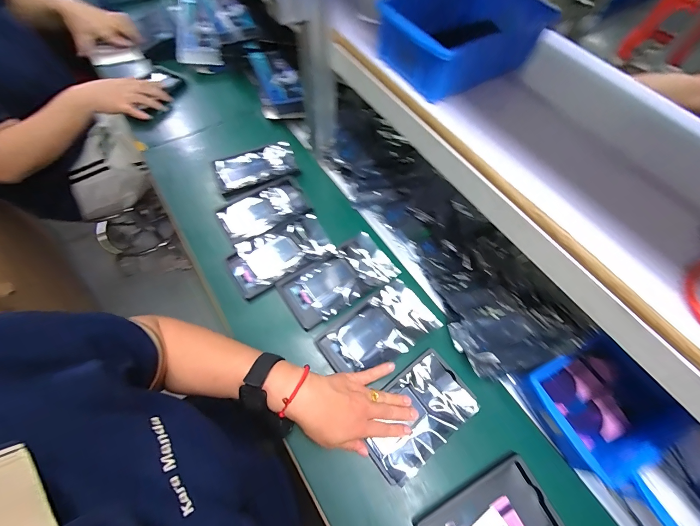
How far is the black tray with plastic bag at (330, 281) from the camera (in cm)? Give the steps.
Opposite edges: (290, 311), (384, 252)
True size ≈ 17.9 cm
Apparent size = √((384 − 290)² + (311 − 252)²) = 111 px
Focal length ≈ 300 px
Depth = focal length × true size ÷ apparent size = 300 × 17.9 ÷ 111 = 48.4 cm
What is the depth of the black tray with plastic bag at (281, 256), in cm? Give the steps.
Opposite edges: (233, 277), (322, 227)
True size ≈ 17.4 cm
Apparent size = √((322 − 233)² + (277 − 227)²) = 102 px
Depth = focal length × true size ÷ apparent size = 300 × 17.4 ÷ 102 = 51.2 cm
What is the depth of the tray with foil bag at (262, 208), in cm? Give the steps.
Opposite edges: (222, 227), (300, 190)
True size ≈ 15.9 cm
Apparent size = √((300 − 222)² + (227 − 190)²) = 86 px
Depth = focal length × true size ÷ apparent size = 300 × 15.9 ÷ 86 = 55.5 cm
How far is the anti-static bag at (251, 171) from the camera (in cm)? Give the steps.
Opposite edges: (216, 180), (294, 156)
True size ≈ 16.2 cm
Apparent size = √((294 − 216)² + (180 − 156)²) = 82 px
Depth = focal length × true size ÷ apparent size = 300 × 16.2 ÷ 82 = 59.3 cm
